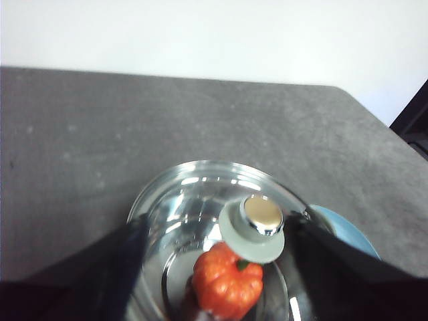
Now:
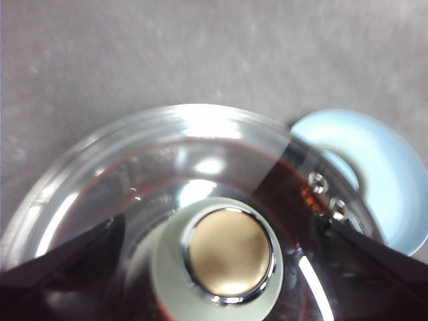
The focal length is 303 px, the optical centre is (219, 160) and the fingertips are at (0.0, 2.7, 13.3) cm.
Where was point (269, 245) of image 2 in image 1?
[280, 214]
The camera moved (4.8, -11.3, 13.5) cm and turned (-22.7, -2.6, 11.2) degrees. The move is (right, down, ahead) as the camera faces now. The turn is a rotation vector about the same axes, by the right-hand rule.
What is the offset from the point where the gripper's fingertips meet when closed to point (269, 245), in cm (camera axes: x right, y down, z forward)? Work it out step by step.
In image 1: (280, 214)
Lens distortion: small
With the camera's turn undone = (280, 214) rotated by (22.7, 2.6, -11.2) degrees = (293, 78)
Parallax in y = 78 - 245 = -167 px
Pixels from centre = 78 - 160 = -82 px
Depth = (focal length * move down - pixels from centre * move ahead) / parallax = (303 * (-11.3) - (-82) * 13.5) / (-167) = (-3423.9 - (-1107)) / (-167) = -2316.9 / (-167) = 13.9 cm
Right of the camera = (x - centre x) * depth / focal length = (269 - 219) * 13.9 / 303 = 2.3 cm
Down from the camera = (y - centre y) * depth / focal length = (245 - 160) * 13.9 / 303 = 3.9 cm
From the fingertips = (right, down, depth) - fingertips = (2.3, 3.9, 13.9) - (0.0, 2.7, 13.3) = (2.3, 1.2, 0.6) cm
Between the fingers? maybe
